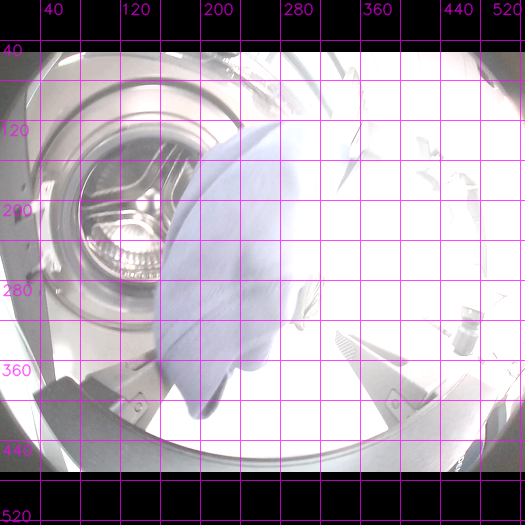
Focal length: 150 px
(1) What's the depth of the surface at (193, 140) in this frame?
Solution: About 0.16 m
